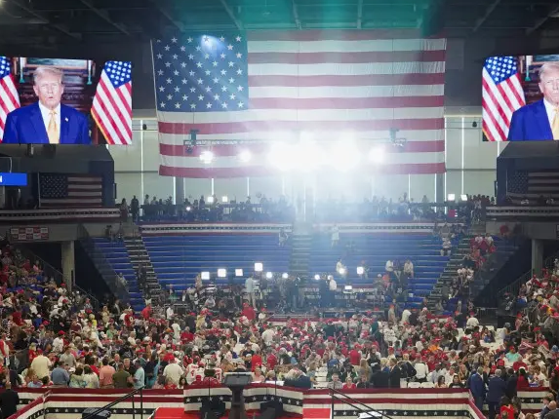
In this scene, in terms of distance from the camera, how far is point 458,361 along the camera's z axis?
67.6 ft

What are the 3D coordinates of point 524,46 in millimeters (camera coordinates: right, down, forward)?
(10441, -6947, 37223)

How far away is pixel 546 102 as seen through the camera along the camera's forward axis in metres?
28.7

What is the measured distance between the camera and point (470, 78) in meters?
37.8

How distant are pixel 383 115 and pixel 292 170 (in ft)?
22.9

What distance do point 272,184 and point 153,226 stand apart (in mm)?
8166

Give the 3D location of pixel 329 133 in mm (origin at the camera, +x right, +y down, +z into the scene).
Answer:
(1869, -2798, 32698)

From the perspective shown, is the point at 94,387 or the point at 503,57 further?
the point at 503,57

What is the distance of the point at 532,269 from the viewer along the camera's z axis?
1255 inches

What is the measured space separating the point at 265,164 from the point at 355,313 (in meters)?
7.08

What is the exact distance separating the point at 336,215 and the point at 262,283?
5676 mm

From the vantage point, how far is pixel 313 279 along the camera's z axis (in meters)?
33.4

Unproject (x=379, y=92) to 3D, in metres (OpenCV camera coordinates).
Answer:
(3.59, -4.21, 31.57)

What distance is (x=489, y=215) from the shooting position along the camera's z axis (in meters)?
34.1

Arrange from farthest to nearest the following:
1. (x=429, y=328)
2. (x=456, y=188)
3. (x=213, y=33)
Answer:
(x=456, y=188)
(x=213, y=33)
(x=429, y=328)

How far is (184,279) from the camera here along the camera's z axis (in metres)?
34.7

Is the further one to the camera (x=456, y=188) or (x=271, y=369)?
(x=456, y=188)

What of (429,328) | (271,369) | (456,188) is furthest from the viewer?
(456,188)

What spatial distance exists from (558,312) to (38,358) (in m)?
14.1

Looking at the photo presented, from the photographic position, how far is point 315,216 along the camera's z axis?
121 feet

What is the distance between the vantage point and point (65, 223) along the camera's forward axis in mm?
34674

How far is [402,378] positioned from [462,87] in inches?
802

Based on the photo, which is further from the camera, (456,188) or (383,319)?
(456,188)
